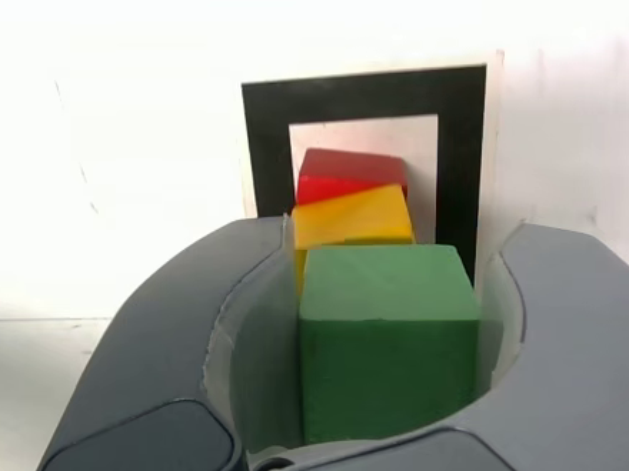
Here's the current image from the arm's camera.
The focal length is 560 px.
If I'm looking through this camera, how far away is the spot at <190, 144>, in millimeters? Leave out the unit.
244

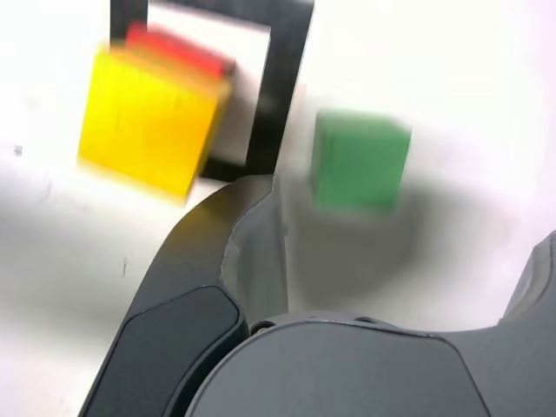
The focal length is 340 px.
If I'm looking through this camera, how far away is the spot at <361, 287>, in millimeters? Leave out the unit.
243

